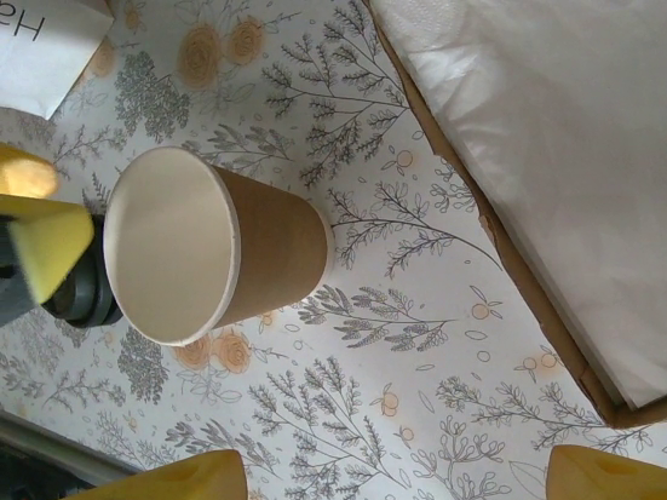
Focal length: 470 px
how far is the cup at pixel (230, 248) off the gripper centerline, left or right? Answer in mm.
65 left

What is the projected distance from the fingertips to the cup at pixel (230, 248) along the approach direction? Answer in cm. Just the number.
10.9

